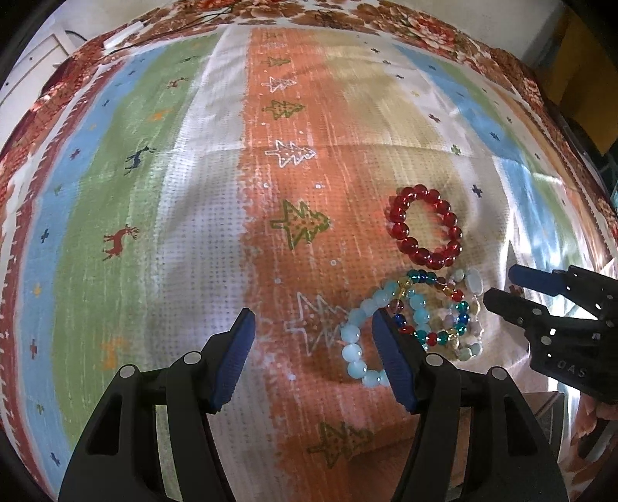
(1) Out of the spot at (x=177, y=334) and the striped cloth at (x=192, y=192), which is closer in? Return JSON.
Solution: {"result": "spot at (x=177, y=334)"}
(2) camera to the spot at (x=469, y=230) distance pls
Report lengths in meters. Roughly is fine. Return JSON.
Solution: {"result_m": 0.18}
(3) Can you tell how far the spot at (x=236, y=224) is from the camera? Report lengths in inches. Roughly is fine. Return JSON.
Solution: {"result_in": 6}
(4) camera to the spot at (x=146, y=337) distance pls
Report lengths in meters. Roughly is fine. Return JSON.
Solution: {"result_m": 0.12}
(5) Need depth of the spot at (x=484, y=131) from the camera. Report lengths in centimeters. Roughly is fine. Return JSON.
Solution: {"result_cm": 26}
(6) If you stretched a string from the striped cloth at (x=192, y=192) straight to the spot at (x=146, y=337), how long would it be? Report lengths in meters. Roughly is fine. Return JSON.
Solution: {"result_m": 0.11}
